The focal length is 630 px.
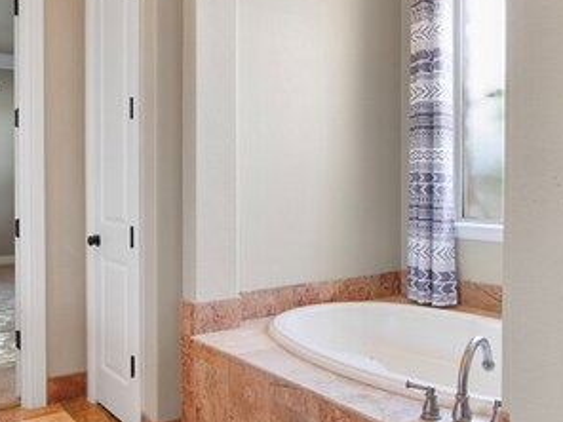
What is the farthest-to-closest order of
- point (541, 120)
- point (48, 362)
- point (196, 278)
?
1. point (48, 362)
2. point (196, 278)
3. point (541, 120)

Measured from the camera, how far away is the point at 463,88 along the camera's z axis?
318cm

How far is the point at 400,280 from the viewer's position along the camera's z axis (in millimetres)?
3517

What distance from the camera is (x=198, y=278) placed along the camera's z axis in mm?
2708

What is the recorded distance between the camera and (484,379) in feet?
8.83

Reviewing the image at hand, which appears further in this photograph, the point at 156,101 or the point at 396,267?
the point at 396,267

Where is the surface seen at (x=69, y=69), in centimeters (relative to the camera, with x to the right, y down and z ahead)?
(-107, -74, 343)

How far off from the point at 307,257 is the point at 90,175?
1.19 meters

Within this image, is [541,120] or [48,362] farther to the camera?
[48,362]

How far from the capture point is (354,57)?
3334mm

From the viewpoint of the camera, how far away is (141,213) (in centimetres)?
280

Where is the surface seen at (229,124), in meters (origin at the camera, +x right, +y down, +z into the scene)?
(-0.21, -0.37, 2.75)

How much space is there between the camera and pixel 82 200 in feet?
11.5

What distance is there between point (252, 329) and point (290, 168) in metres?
0.83

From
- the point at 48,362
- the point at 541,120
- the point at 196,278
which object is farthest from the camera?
the point at 48,362

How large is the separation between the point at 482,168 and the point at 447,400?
1.69 meters

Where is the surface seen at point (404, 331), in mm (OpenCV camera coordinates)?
(614, 599, 3085)

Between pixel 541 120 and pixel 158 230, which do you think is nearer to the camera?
pixel 541 120

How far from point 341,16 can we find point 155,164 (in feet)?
4.24

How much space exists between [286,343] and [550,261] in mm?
1467

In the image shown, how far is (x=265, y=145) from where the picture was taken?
3064 millimetres

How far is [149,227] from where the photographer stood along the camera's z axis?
2.77m

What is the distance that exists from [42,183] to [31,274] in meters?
0.46
